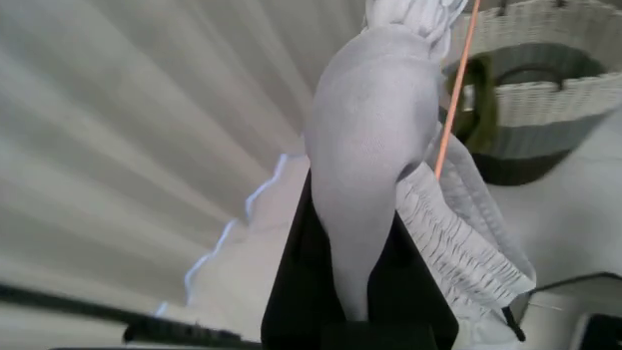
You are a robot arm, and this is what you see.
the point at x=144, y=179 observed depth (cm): 109.5
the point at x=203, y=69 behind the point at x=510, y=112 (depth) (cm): 26.8
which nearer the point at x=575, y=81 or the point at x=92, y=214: point at x=575, y=81
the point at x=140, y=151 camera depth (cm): 102.7
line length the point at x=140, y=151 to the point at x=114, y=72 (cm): 24.8
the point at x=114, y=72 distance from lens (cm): 89.8
